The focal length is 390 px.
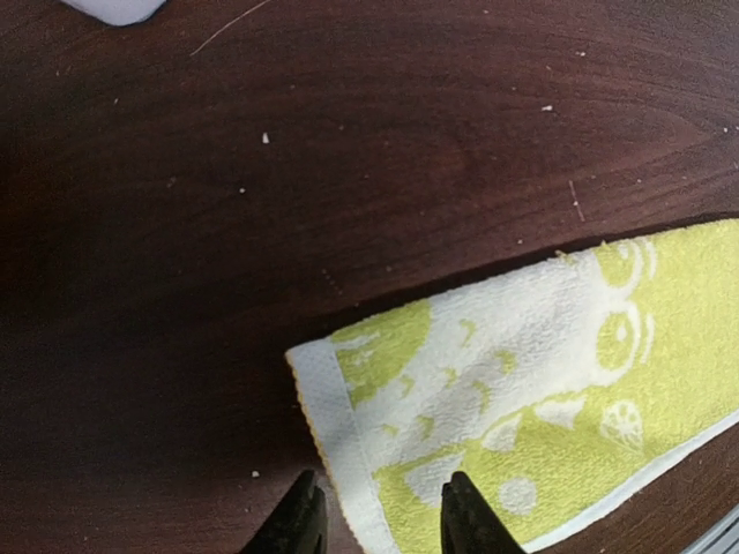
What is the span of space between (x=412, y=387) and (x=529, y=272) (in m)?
0.060

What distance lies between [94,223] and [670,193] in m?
0.270

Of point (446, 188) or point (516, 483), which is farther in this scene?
point (446, 188)

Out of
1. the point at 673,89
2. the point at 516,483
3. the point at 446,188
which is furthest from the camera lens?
the point at 673,89

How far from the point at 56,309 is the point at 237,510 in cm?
11.0

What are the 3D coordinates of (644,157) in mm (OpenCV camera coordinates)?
(136, -67, 159)

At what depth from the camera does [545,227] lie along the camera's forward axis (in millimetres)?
149

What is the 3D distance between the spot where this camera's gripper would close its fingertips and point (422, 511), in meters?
0.042

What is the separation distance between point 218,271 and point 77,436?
0.097 metres

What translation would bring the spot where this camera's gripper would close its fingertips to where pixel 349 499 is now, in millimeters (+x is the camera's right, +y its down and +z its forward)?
(-12, 20, 29)

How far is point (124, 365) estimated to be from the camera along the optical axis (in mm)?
125

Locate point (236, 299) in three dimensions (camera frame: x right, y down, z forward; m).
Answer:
(-0.051, 0.004, 0.132)

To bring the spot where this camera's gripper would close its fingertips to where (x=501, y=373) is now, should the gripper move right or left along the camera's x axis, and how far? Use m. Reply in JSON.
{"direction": "right", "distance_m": 0.043}

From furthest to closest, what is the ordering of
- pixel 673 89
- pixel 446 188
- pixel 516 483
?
pixel 673 89 → pixel 446 188 → pixel 516 483

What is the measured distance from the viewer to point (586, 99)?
154 millimetres

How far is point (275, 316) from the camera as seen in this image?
0.438 feet

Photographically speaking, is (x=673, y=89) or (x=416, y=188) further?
(x=673, y=89)

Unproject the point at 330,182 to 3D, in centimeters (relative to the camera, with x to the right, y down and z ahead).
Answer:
(-1.8, -3.9, 13.7)

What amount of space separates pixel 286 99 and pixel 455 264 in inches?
3.57

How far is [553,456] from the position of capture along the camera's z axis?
125mm

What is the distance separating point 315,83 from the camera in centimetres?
13.6

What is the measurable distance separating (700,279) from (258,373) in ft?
0.708

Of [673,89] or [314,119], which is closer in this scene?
[314,119]

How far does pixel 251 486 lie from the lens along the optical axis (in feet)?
0.430

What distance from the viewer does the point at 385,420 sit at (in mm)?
126

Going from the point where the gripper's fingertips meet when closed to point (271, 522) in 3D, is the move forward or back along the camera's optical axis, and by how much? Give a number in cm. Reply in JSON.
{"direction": "back", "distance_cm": 2.6}

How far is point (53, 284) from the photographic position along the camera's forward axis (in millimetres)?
120
